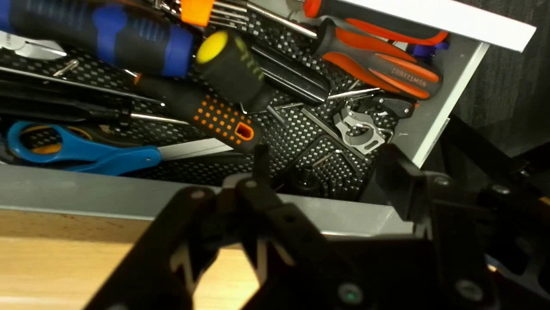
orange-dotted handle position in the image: (x=218, y=121)
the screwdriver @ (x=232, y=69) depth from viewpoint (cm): 21.5
